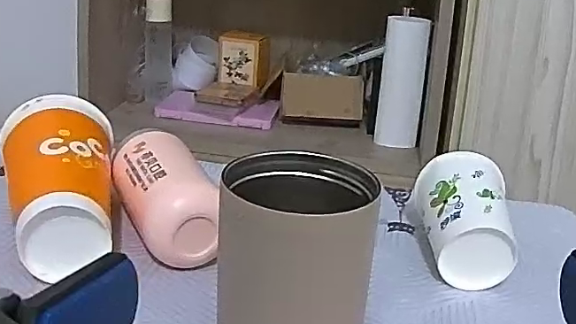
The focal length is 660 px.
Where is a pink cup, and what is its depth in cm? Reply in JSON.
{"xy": [170, 201], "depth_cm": 37.8}
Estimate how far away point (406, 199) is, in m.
0.53
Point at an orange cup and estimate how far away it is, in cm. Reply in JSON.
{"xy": [57, 141], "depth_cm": 39.7}
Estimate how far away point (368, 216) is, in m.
0.28
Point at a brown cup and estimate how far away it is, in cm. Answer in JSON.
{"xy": [298, 217], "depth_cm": 26.8}
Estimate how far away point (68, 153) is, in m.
0.39
